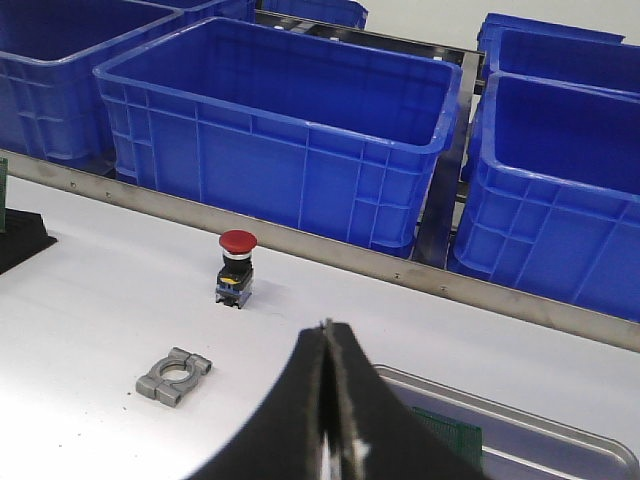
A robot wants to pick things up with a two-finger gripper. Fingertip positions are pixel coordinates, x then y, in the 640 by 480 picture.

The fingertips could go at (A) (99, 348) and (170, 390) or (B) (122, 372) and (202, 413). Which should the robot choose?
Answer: B

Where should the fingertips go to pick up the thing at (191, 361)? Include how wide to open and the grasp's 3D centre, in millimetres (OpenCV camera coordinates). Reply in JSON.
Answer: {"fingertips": [[144, 365], [205, 392]], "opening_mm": 62, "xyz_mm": [-122, 129, 425]}

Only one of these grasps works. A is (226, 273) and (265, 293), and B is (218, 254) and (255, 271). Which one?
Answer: B

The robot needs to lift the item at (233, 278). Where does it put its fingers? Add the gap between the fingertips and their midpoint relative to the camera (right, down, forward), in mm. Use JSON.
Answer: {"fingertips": [[207, 262], [265, 265]], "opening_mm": 59, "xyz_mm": [-84, 37, 513]}

